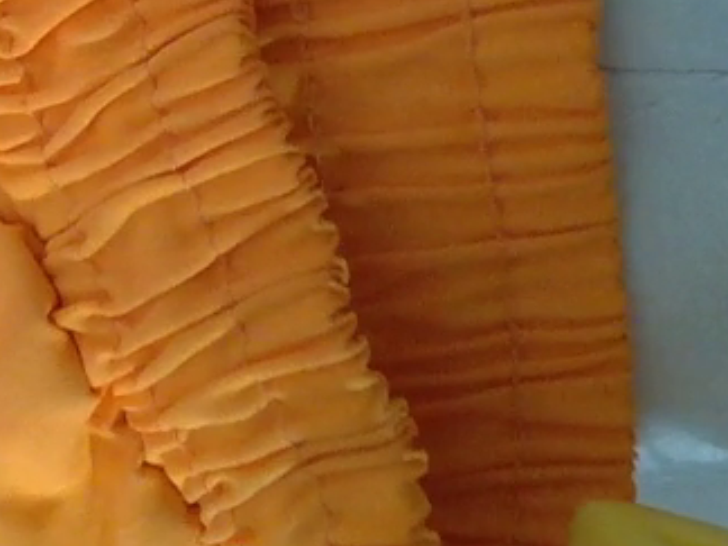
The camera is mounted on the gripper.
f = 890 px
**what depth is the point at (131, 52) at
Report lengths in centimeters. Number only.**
9.3

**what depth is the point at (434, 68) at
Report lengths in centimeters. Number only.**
10.2

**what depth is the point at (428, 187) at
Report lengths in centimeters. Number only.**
10.6

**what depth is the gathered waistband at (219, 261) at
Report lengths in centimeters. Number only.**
9.8

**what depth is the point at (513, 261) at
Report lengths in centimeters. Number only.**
10.6

